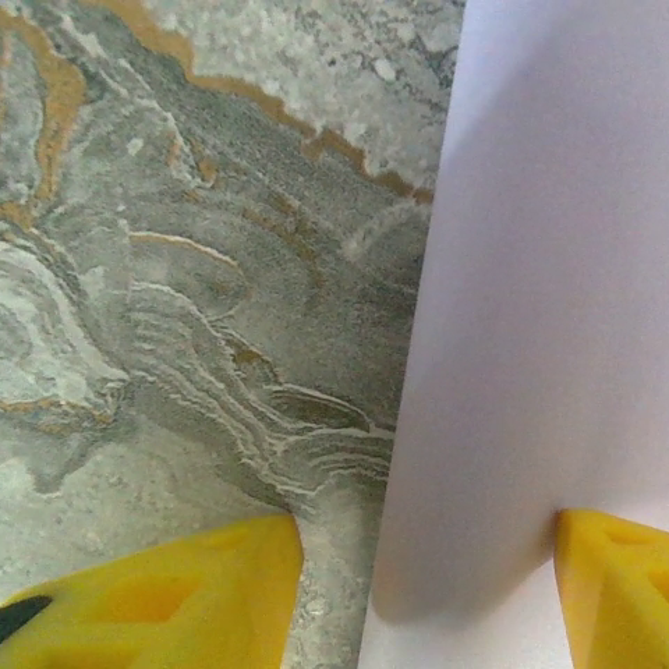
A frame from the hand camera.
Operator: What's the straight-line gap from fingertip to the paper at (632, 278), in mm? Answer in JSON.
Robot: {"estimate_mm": 55}
